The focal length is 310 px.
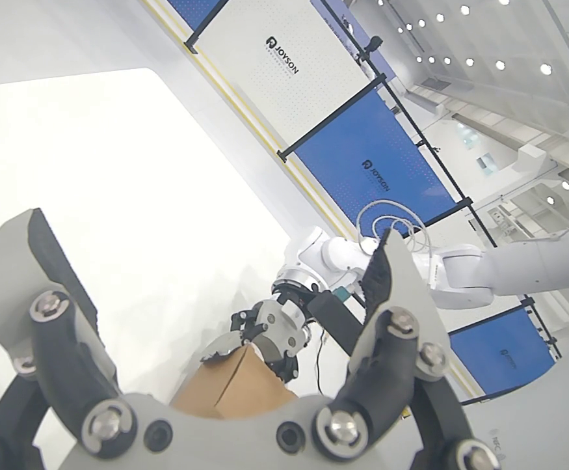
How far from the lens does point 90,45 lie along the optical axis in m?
1.571

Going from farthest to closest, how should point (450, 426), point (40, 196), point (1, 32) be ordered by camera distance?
1. point (1, 32)
2. point (40, 196)
3. point (450, 426)

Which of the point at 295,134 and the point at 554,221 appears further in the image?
the point at 554,221

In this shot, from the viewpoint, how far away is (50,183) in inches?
12.32

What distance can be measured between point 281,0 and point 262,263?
279.0cm

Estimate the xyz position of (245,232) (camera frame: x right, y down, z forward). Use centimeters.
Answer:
(-8.2, -0.5, 65.4)

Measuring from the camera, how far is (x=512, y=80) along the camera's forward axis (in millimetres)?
6074

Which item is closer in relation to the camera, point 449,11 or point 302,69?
point 302,69

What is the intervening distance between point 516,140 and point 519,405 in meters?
6.878

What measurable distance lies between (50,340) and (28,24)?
197.6cm

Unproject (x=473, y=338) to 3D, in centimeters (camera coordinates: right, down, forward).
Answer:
(221.5, 121.3, 407.8)

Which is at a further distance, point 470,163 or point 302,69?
point 470,163

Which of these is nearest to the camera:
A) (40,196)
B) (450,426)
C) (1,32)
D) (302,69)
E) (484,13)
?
(450,426)

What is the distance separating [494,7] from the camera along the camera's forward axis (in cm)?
513.9

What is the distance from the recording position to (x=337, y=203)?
3.538 meters

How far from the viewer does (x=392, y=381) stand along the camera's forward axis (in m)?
0.071

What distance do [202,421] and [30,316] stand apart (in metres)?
0.047

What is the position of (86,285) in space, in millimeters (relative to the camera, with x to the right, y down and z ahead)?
(-207, 55, 299)

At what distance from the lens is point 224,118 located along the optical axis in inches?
107.57

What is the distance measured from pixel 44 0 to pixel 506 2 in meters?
6.332

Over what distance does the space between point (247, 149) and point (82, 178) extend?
2.529 m

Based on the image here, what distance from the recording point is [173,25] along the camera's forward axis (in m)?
2.793

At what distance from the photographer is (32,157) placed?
1.007ft
